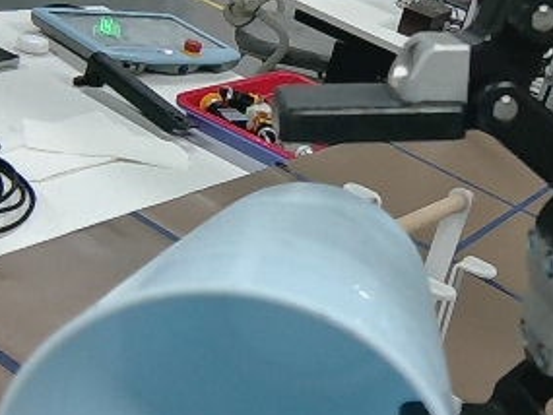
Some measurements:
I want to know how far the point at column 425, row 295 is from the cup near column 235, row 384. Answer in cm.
My estimate is 4.9cm.
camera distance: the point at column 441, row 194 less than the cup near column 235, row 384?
no
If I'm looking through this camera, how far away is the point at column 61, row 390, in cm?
I'd say 18.1cm.
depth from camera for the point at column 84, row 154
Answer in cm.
115.7cm or so.
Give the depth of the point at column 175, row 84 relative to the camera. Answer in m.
About 1.434m from the camera.
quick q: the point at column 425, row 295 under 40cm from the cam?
yes
